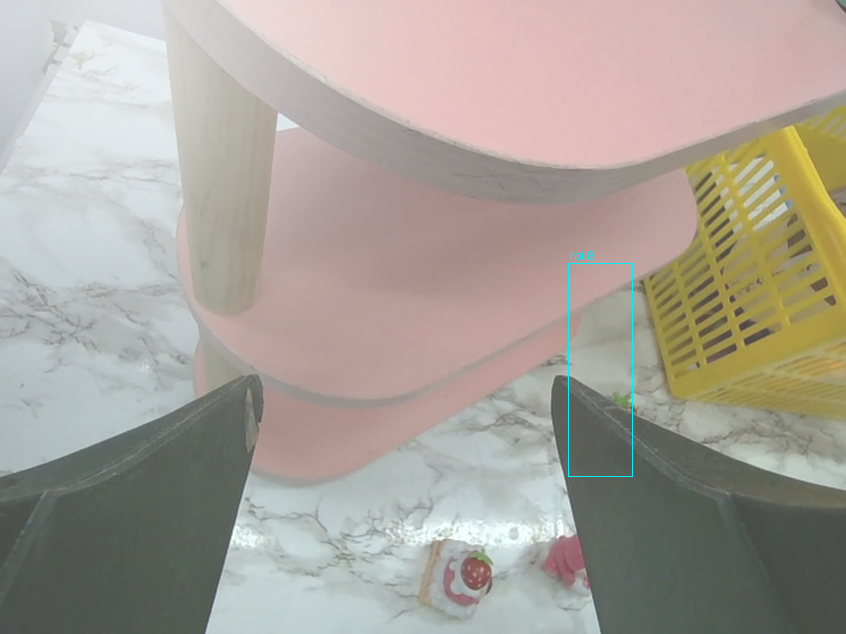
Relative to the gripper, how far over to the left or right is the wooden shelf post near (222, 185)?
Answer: Close to 2.4 inches left.
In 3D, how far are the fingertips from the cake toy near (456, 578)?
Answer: Around 10.5 inches, I'd say.
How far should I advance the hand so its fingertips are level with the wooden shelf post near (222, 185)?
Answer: It's 2.6 inches.
